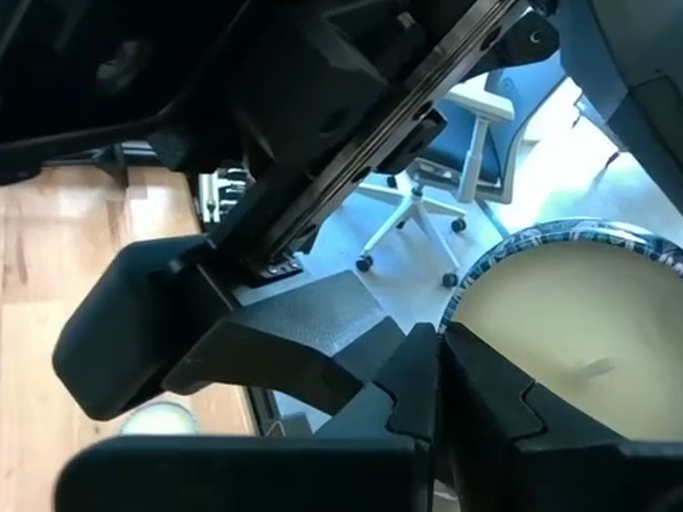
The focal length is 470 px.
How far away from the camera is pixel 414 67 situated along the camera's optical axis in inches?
3.91

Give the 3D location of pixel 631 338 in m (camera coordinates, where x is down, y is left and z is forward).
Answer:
(0.018, -0.065, 0.098)

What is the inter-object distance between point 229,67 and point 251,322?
2.05 inches

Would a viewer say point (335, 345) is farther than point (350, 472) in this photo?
Yes

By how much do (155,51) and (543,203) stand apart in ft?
9.660

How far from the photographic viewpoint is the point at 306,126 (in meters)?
0.090

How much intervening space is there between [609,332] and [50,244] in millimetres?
565

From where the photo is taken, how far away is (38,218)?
0.546m

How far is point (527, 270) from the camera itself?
10.2 cm

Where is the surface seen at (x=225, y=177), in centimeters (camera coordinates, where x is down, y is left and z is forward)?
(-11.0, 16.0, 68.0)

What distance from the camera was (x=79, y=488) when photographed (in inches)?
1.50

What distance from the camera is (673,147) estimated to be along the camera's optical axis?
75 millimetres

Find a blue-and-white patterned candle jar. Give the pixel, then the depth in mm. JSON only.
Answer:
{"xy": [598, 344], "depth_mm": 101}

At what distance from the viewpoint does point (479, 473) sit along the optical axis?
0.069 meters

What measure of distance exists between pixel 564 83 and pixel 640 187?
103.59 inches

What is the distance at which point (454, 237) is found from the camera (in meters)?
2.181

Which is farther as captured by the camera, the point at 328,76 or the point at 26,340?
the point at 26,340

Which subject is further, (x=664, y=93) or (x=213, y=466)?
(x=664, y=93)
